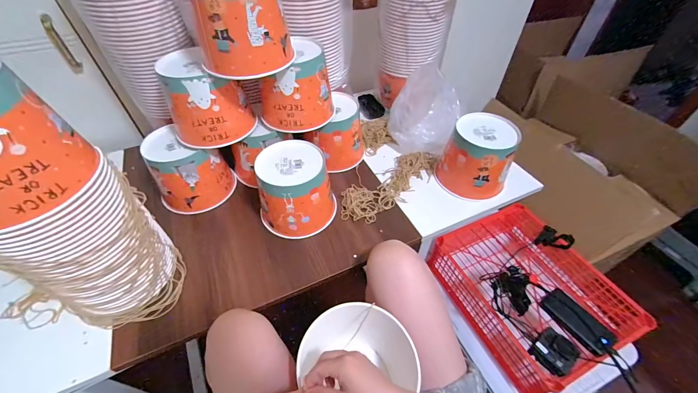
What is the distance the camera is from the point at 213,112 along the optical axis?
1.784ft

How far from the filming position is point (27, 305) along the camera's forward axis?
1.694ft

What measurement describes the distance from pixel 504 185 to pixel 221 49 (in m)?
0.62

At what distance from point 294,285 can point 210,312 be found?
0.478ft

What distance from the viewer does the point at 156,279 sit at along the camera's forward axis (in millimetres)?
508

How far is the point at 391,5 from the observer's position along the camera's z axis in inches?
27.19

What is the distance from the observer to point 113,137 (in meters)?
0.92

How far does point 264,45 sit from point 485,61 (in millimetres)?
1248

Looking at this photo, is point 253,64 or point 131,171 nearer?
point 253,64

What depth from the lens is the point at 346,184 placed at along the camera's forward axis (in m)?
0.71

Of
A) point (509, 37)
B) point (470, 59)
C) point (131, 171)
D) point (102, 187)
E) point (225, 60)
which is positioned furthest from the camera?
point (470, 59)

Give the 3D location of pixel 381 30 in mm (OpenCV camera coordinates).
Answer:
(82, -419, 743)

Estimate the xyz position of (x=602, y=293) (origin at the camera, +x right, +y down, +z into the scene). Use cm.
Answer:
(73.8, 28.3, 86.1)

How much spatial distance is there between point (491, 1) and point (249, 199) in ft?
4.17

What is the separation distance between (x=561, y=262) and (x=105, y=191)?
114.9cm

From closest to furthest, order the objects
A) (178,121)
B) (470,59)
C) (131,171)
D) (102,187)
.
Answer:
(102,187), (178,121), (131,171), (470,59)

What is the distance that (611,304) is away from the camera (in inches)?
33.36

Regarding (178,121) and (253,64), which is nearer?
(253,64)

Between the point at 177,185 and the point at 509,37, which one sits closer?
the point at 177,185

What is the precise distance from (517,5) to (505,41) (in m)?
0.13

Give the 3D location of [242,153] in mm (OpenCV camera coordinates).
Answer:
(-232, -94, 645)

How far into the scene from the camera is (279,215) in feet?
1.83

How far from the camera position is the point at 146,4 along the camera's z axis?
0.52m
